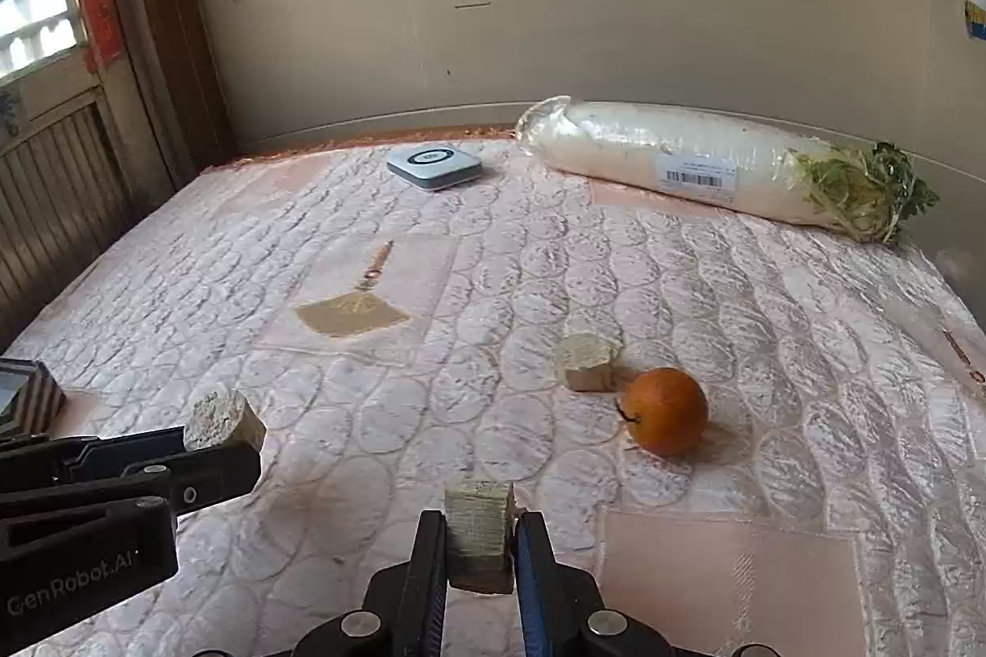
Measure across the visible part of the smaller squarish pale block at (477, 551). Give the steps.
Real size ≈ 2.9 cm
Edges: (475, 593), (481, 481)
Size in the image = √((481 − 475)² + (593 − 481)²) = 112 px
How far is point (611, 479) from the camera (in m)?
0.18
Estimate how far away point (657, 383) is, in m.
0.17
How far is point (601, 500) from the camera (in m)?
0.17
